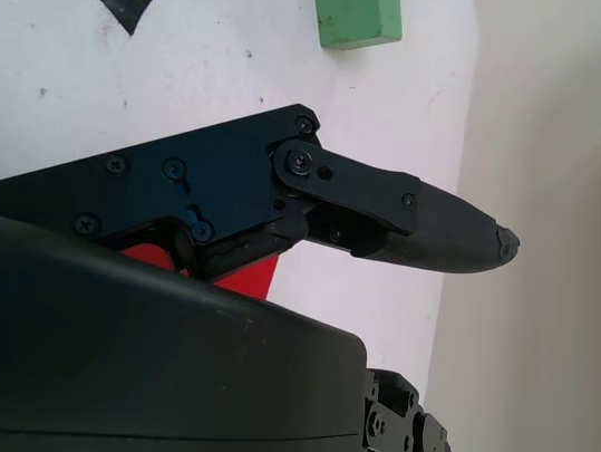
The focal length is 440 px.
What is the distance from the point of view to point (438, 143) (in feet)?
2.084

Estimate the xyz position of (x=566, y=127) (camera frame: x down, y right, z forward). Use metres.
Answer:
(-0.239, 0.647, 1.018)

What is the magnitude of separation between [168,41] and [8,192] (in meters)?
0.156

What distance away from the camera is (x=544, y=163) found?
3.231ft

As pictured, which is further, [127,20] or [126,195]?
[127,20]

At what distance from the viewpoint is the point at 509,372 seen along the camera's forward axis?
30.19 inches

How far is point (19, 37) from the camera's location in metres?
0.151

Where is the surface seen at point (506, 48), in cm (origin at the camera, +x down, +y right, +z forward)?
(-52.9, 61.5, 126.4)

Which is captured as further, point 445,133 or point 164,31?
point 445,133

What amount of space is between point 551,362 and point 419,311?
36.6 cm

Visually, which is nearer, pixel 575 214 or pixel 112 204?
pixel 112 204

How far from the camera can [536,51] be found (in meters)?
1.206

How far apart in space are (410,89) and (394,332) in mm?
283

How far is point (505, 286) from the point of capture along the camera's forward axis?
0.854 m

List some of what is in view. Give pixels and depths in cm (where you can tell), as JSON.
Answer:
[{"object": "green block", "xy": [355, 5], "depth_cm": 30.2}, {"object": "red block", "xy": [249, 278]}]

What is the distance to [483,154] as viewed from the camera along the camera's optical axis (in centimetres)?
107.1

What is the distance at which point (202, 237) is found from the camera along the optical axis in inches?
3.23

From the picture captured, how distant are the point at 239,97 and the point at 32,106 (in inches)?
4.43
